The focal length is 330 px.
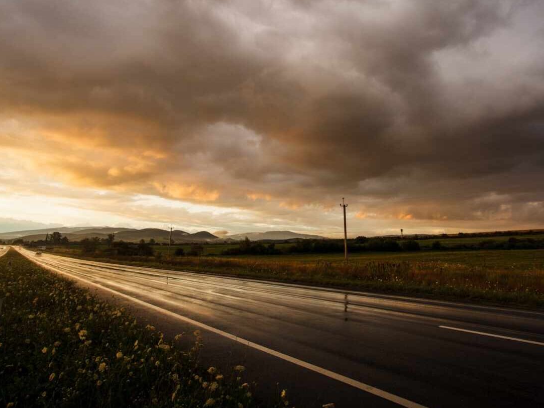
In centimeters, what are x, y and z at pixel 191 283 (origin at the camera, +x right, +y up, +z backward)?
(-498, -503, -2112)

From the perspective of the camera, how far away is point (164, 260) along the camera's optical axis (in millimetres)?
53863

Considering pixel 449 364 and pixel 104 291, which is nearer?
pixel 449 364

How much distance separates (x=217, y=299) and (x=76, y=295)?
16.0 ft

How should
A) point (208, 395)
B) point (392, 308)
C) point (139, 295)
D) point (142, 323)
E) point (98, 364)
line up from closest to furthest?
point (208, 395) → point (98, 364) → point (142, 323) → point (392, 308) → point (139, 295)

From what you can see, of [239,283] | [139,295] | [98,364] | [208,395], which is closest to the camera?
[208,395]

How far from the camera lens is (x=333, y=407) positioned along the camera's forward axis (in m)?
3.99

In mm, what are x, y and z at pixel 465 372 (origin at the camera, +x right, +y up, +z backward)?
(3223, -2810, -5111)

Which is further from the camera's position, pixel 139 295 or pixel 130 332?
pixel 139 295

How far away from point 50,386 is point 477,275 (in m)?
20.6

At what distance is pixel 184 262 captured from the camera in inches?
1894

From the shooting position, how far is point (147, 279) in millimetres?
23592

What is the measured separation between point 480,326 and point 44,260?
248 feet

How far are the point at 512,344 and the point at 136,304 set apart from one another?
11.8 meters

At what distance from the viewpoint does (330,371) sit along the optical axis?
5343mm

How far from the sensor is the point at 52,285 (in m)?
14.4

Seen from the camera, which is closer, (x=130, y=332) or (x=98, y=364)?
(x=98, y=364)

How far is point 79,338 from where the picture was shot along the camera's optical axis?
645 cm

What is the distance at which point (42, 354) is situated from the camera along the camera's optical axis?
5.46 m

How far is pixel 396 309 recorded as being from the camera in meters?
11.0

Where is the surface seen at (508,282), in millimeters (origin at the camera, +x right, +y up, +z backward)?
(12494, -4163, -16042)

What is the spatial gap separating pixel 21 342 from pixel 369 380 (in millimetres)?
6077

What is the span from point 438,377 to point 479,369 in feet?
3.06
